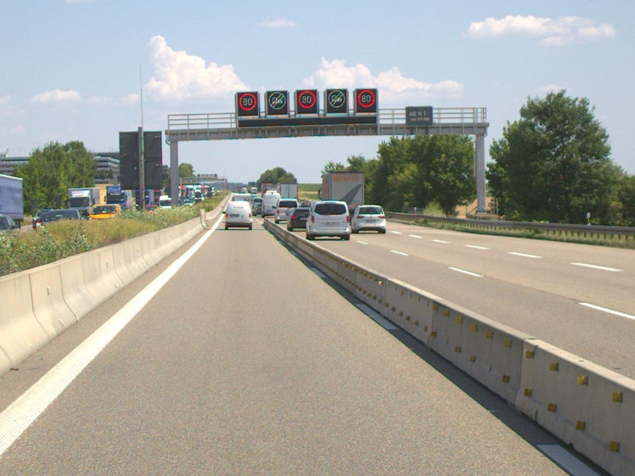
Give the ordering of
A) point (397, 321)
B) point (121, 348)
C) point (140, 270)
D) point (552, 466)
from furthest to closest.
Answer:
point (140, 270), point (397, 321), point (121, 348), point (552, 466)

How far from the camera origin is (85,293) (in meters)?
24.8

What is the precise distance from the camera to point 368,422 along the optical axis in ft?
42.7

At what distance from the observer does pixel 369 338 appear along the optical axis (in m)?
21.4

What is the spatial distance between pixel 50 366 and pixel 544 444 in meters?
6.76

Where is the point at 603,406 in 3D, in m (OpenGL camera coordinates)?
(1.74, -1.02, -11.04)

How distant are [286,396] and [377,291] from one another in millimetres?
14159

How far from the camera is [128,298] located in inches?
1168

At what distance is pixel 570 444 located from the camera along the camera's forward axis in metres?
11.9

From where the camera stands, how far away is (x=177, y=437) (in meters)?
12.1

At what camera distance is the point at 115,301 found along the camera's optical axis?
2815 cm

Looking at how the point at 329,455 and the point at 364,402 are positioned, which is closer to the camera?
the point at 329,455

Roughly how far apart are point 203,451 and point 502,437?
7.07 ft

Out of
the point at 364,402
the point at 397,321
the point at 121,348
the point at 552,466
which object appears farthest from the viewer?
the point at 397,321

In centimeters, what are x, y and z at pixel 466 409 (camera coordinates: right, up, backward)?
(115, -131, -1393)

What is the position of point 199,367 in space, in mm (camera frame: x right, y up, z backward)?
(-1134, -1242, -17363)

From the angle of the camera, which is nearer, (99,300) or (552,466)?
(552,466)

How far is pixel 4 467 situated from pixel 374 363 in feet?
25.7

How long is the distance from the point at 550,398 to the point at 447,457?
1985 millimetres

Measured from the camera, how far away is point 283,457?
441 inches

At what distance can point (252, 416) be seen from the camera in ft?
43.6

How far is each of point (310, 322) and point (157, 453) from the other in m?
13.0
